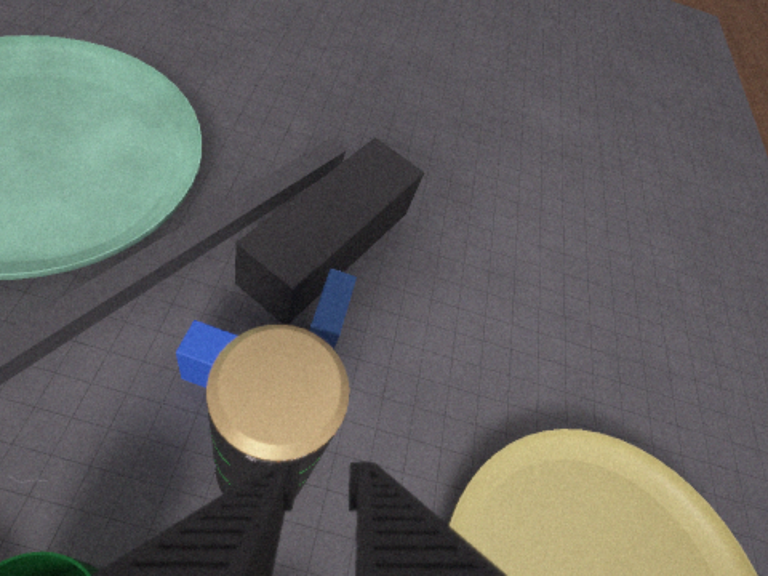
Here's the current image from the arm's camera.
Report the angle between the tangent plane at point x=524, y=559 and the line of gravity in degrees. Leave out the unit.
90
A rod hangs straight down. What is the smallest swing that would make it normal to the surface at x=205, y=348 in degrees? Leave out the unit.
0
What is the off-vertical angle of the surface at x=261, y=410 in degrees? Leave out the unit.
90
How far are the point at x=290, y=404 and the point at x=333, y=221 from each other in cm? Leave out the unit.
17.9
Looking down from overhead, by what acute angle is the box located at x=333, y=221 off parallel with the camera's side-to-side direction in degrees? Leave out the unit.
53
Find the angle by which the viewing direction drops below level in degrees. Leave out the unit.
55
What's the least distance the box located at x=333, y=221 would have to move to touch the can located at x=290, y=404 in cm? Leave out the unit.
6.6
